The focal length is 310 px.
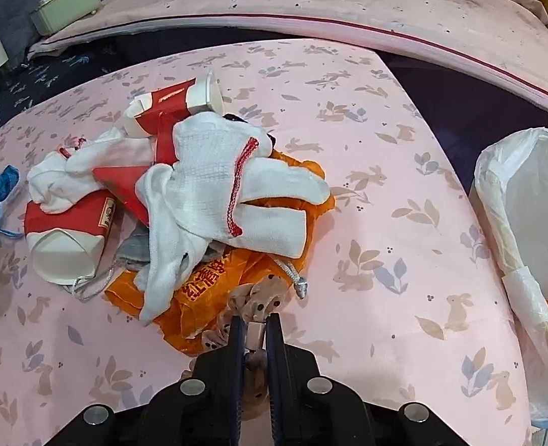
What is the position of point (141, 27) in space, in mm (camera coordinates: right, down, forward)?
(-244, -382, 474)

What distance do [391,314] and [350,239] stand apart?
0.054 metres

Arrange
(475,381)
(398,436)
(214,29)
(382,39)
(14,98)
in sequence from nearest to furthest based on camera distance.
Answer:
1. (398,436)
2. (475,381)
3. (382,39)
4. (214,29)
5. (14,98)

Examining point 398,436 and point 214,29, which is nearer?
point 398,436

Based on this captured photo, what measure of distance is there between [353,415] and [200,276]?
0.112 meters

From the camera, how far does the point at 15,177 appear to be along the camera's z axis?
0.238 m

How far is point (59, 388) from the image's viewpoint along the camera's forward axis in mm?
145

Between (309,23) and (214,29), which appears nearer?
(309,23)

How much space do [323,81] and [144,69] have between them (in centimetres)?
25.0

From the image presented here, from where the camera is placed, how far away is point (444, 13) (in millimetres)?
403

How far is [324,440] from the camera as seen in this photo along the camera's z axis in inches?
2.40

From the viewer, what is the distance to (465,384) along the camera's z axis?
131 mm

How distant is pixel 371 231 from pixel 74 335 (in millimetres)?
207

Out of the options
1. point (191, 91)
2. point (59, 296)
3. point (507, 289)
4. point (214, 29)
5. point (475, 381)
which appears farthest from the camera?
point (214, 29)

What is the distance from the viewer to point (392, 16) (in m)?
0.352

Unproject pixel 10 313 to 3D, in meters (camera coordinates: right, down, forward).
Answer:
(-0.212, 0.069, 0.178)

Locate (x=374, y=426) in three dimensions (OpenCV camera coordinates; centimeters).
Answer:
(2.7, 5.1, 6.4)

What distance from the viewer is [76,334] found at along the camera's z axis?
0.167 metres

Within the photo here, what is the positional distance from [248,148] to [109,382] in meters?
0.154

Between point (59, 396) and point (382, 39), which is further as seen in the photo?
point (382, 39)

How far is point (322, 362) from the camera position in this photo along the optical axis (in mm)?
151

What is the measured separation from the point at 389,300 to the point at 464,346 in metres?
0.054

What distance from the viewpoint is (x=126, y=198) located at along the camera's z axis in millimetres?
162
